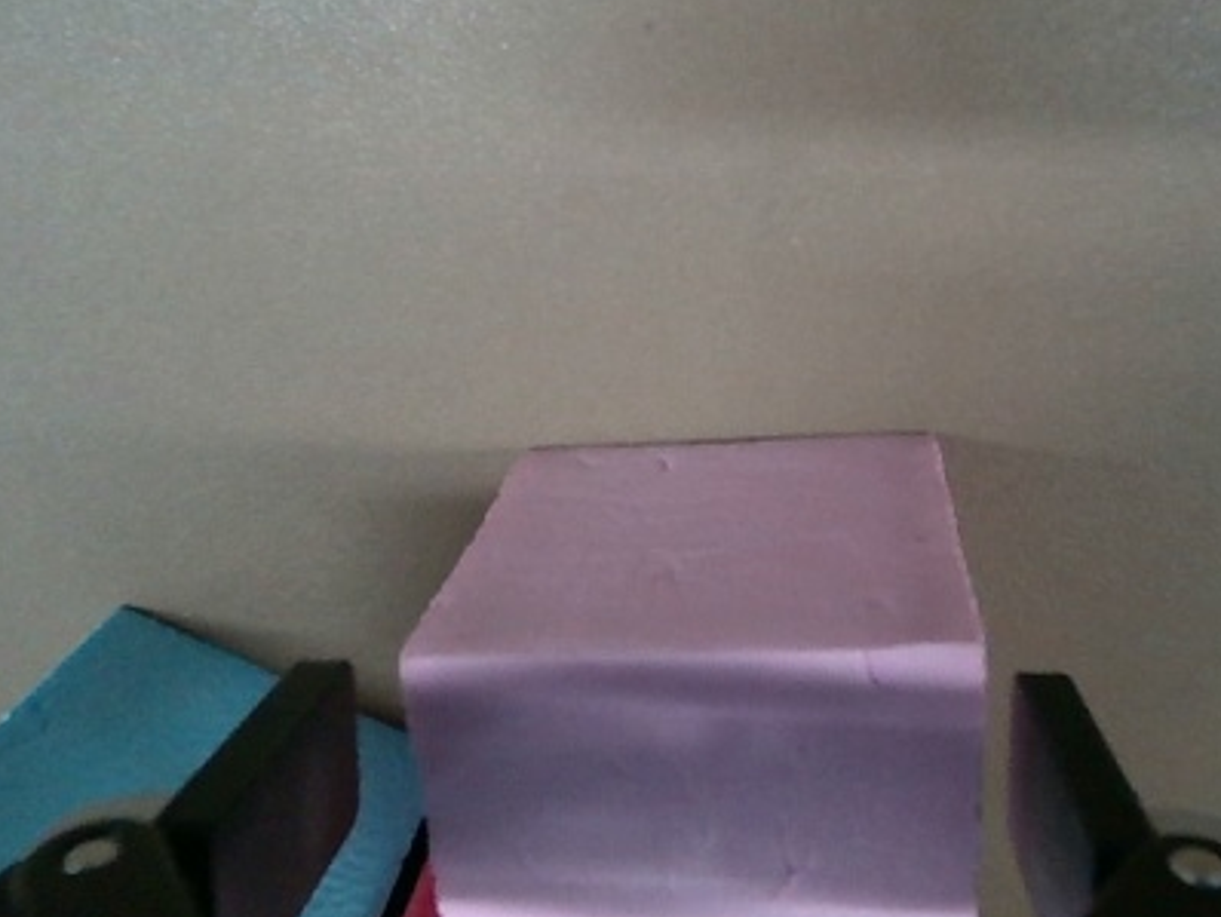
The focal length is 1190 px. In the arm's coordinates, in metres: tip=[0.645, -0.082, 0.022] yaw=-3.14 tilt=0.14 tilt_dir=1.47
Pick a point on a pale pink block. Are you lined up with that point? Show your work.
Pale pink block: at (691, 740)
Spot straight below the gripper: (683, 738)
Offset right in the picture ≈ 0.004 m
Offset up in the picture ≈ 0.021 m
Picture right, in the arm's axes = (cos(yaw), sin(yaw)) = (cos(-3.14), sin(-3.14)) = (-1.000, -0.002)
Picture up, in the arm's axes = (-sin(yaw), cos(yaw)) = (0.002, -1.000)
Move = offset right × picture right + offset up × picture up = 0.004 × (-1.000, -0.002) + 0.021 × (0.002, -1.000) = (-0.004, -0.021) m
Goal = tip + move = (0.645, -0.082) + (-0.004, -0.021) = (0.641, -0.103) m
Distance to move = √((-0.004)² + (-0.021)²) = 0.021 m
Lined up (within 0.02 m)? 0.021 ≥ 0.02, so no
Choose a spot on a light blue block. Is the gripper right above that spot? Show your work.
Light blue block: at (90, 752)
Spot straight below the gripper: (683, 738)
Offset right in the picture ≈ -0.082 m
Offset up in the picture ≈ -0.001 m
Picture right, in the arm's axes = (cos(yaw), sin(yaw)) = (cos(-3.14), sin(-3.14)) = (-1.000, -0.002)
Picture up, in the arm's axes = (-sin(yaw), cos(yaw)) = (0.002, -1.000)
Move = offset right × picture right + offset up × picture up = -0.082 × (-1.000, -0.002) + (-0.001) × (0.002, -1.000) = (0.082, 0.001) m
Goal = tip + move = (0.645, -0.082) + (0.082, 0.001) = (0.727, -0.081) m
Distance to move = √(0.082² + 0.001²) = 0.082 m
Lined up (within 0.02 m)? 0.082 ≥ 0.02, so no
